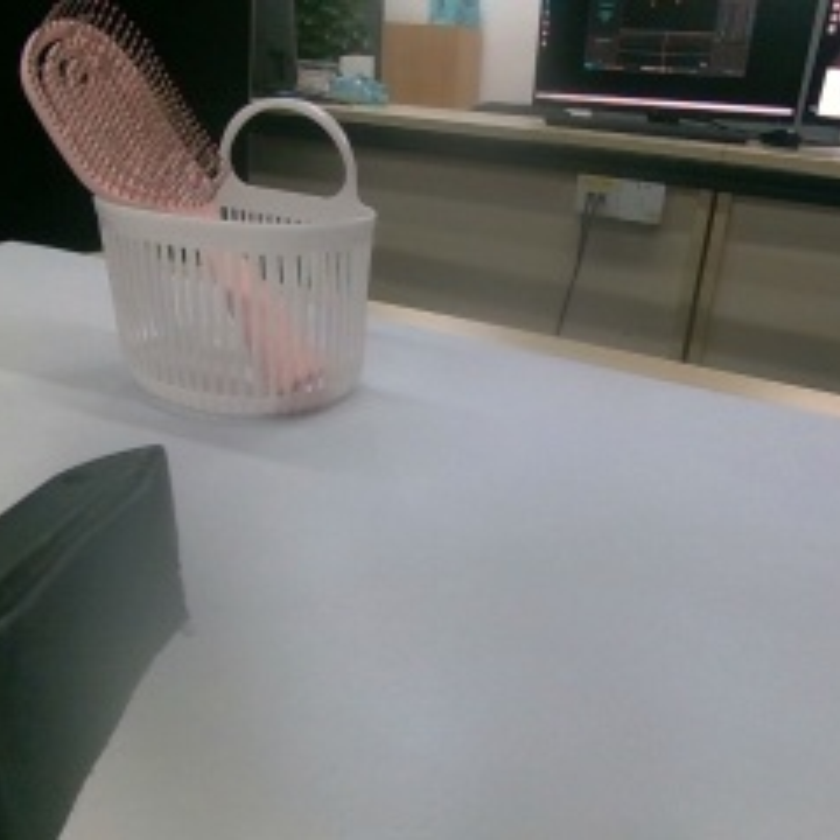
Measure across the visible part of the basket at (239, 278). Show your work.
Real size ≈ 12.4 cm
Edge pixels: (113, 285), (368, 240)
Apparent size = √((368 − 113)² + (285 − 240)²) = 259 px
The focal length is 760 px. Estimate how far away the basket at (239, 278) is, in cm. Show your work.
Depth = focal length × real size ÷ apparent size = 760 × 12.4 ÷ 259 = 36.4 cm
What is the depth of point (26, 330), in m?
0.452
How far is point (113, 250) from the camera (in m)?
0.353
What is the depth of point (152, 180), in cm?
38.4
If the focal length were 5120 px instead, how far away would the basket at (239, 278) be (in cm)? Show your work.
Depth = focal length × real size ÷ apparent size = 5120 × 12.4 ÷ 259 = 245.1 cm
